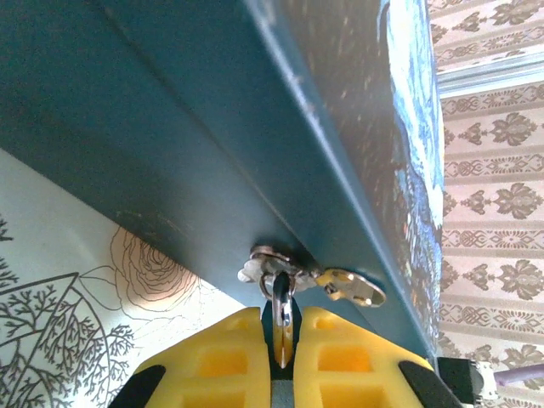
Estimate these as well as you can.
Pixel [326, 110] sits 1.7 in from the camera.
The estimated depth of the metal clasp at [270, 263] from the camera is 3.1 in.
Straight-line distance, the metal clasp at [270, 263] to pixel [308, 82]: 2.0 in.
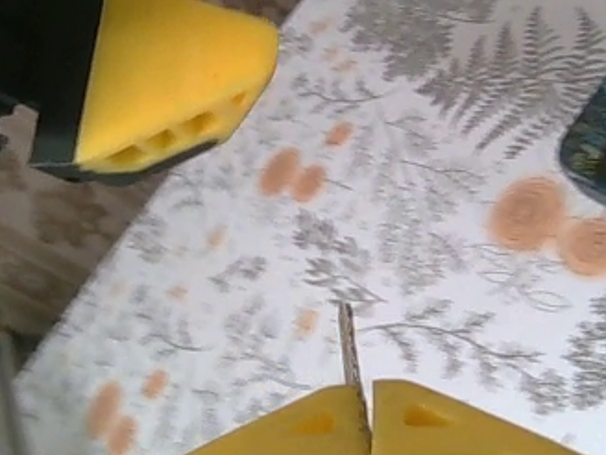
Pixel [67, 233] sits 27.9 in from the camera.
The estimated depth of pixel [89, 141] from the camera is 7.8 in.
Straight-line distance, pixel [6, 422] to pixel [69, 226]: 7.2 in.
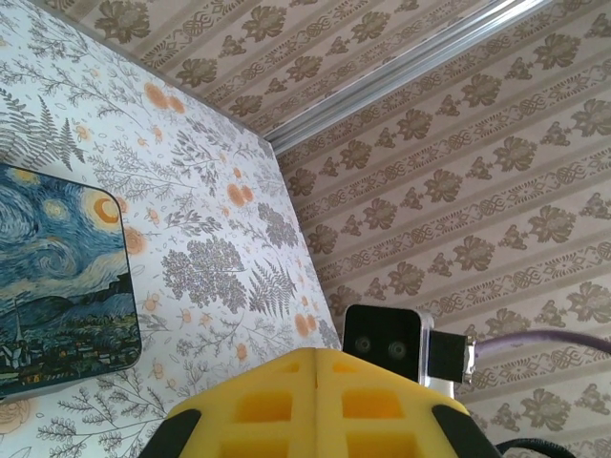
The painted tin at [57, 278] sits 8.5 in from the camera.
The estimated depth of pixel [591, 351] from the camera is 23.6 in.
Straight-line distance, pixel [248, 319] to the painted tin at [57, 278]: 11.8 in.
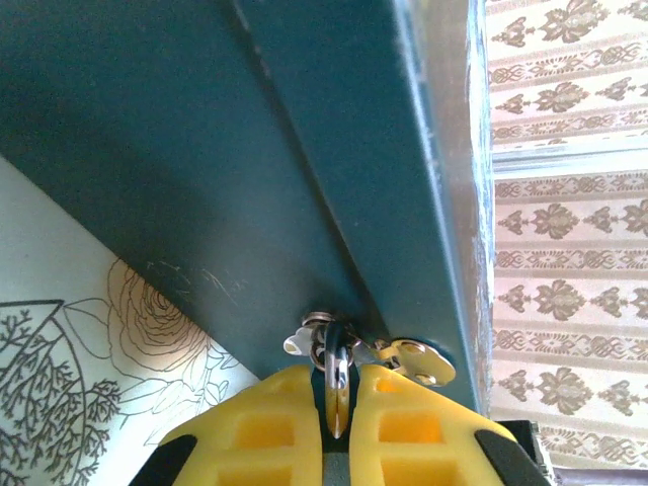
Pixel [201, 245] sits 3.0 in from the camera.
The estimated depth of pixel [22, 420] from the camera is 2.8 in.
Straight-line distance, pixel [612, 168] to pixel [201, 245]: 31.7 in.
